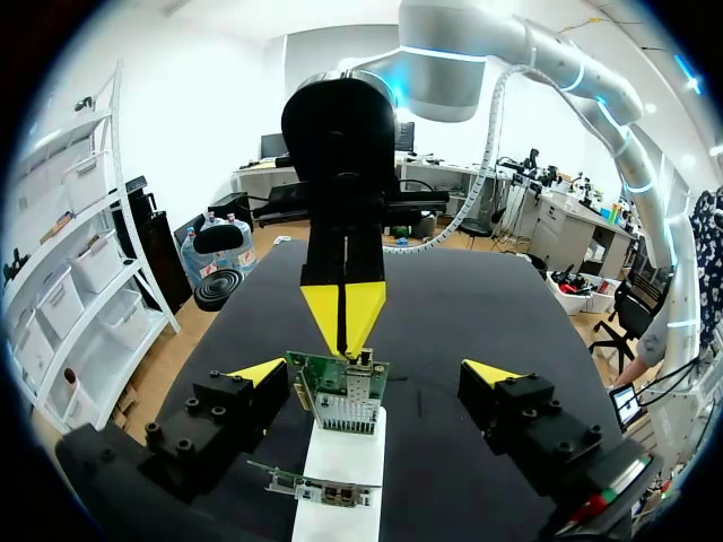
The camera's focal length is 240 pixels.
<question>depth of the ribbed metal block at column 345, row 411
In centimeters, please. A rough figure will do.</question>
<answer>18 centimeters</answer>
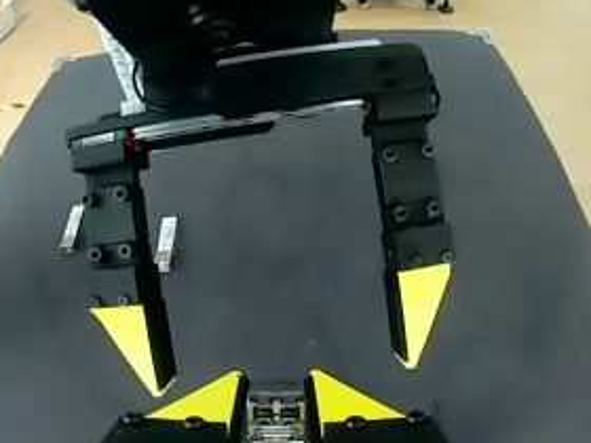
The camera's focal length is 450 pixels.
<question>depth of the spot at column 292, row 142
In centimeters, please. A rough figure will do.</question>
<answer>47 centimeters</answer>
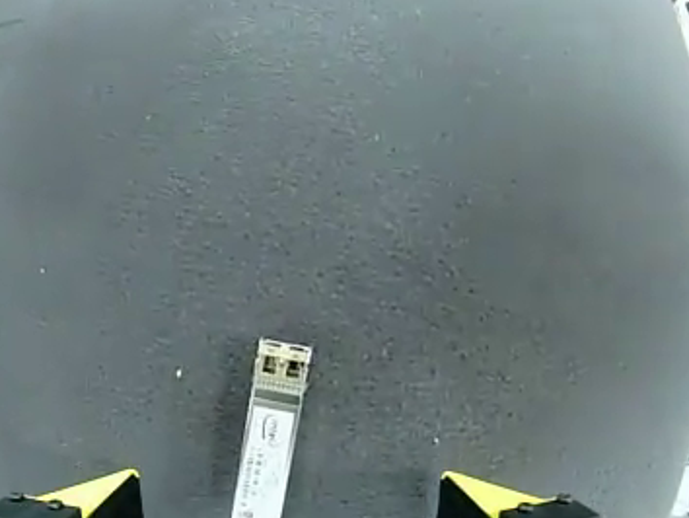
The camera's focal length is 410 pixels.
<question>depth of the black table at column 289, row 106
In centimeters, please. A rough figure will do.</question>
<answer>12 centimeters</answer>
